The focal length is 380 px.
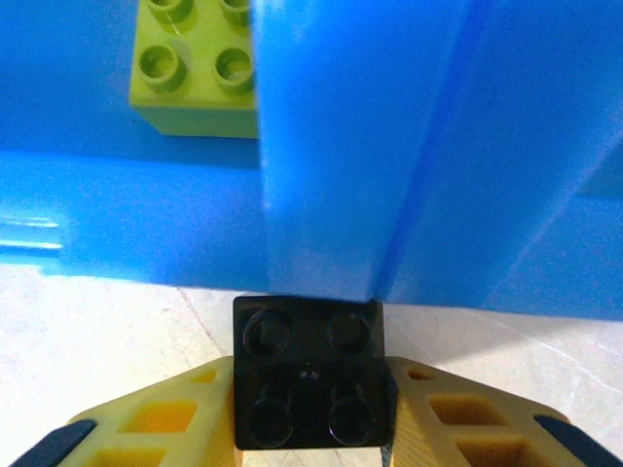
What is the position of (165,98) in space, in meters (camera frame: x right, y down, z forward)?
(-0.031, -0.030, 0.083)

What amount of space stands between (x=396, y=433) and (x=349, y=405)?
0.011 m

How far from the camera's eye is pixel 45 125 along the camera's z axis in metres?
0.103

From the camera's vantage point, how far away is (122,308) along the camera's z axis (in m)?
0.101

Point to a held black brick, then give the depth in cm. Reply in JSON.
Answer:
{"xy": [310, 360], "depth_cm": 7.8}

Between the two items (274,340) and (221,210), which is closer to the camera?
(221,210)

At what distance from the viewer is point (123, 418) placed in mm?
63

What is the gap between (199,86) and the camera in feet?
0.273

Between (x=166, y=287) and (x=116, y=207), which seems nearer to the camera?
(x=116, y=207)

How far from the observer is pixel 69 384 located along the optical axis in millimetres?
100

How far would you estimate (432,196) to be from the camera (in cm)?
3.1

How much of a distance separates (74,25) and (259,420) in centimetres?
11.4

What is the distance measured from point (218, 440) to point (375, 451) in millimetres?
53

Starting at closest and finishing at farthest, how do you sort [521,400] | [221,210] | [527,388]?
[221,210] < [521,400] < [527,388]

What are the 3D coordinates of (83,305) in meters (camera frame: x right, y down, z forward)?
(-0.060, 0.019, 0.101)

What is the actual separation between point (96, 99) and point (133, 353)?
0.069 metres

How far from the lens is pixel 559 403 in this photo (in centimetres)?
9.7

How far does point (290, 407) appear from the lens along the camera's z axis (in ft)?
0.244
